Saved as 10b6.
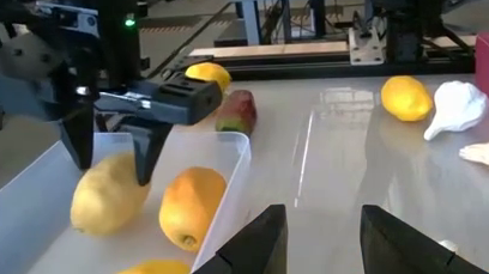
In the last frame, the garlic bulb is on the right.
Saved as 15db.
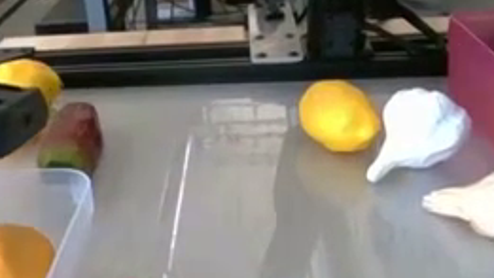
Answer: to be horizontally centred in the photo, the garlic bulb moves left.
